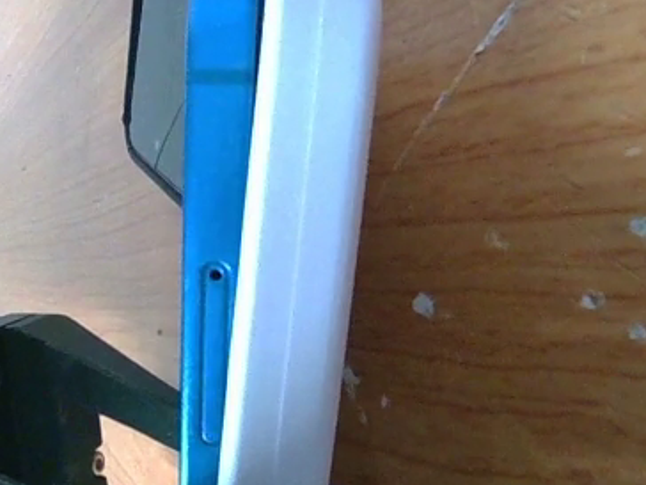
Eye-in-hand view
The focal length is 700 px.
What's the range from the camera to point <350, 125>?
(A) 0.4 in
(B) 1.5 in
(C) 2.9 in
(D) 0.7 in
(C) 2.9 in
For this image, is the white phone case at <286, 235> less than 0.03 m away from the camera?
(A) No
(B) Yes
(A) No
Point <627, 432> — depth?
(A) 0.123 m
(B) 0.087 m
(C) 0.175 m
(B) 0.087 m
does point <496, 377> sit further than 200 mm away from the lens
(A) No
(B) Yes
(A) No
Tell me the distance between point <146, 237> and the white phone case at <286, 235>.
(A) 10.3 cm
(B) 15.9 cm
(B) 15.9 cm
